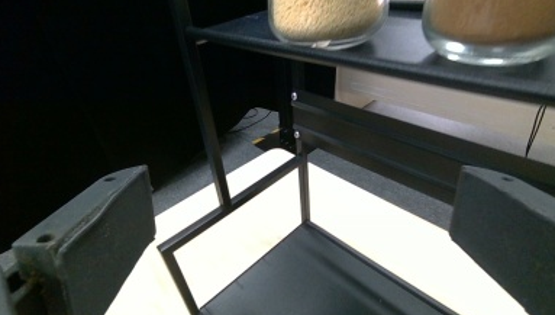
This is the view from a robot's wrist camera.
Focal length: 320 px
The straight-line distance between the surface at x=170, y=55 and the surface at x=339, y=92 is 3.1 feet.
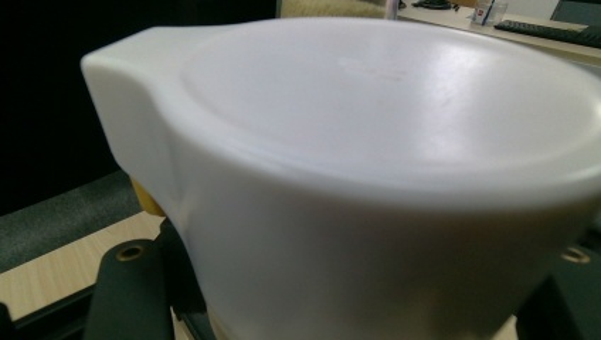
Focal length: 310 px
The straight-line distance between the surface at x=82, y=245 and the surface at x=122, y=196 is 3.4 feet.
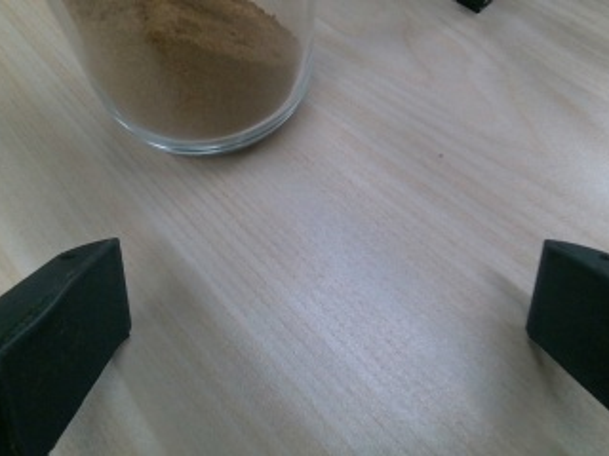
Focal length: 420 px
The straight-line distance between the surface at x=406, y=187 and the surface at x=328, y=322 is 0.2 feet.
